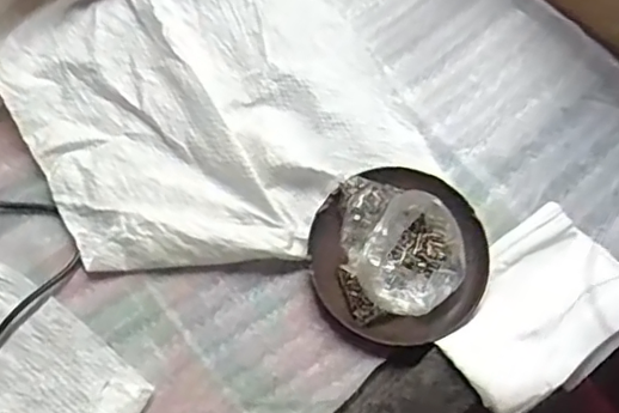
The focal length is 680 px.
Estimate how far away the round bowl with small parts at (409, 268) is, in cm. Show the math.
Edges: (307, 252), (489, 252)
Real size ≈ 12.0 cm
Size in the image = 489 - 307 = 182 px
Depth = focal length × real size / size in the image = 680 × 12.0 / 182 = 44.8 cm
